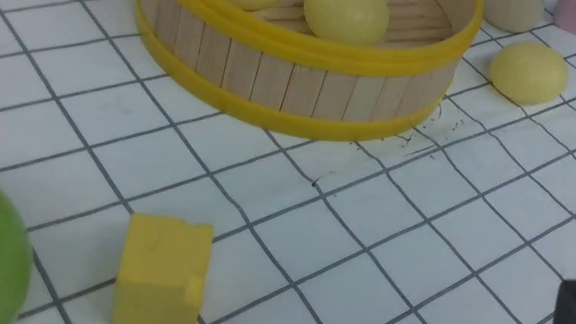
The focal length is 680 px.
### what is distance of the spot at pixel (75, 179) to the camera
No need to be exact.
Somewhere near 0.34 m.

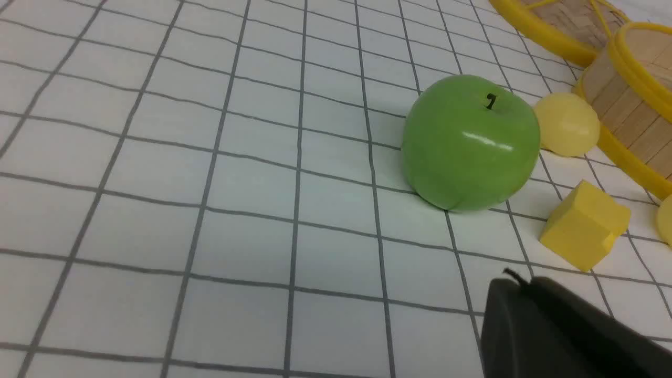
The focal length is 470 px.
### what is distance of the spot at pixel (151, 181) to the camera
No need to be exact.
Somewhere near 0.24 m.

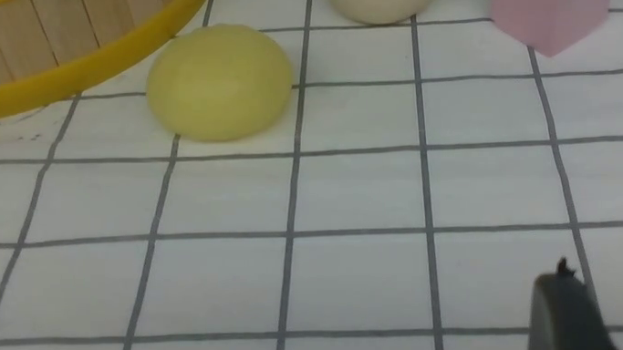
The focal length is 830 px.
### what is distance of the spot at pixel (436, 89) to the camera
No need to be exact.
Somewhere near 0.34 m.

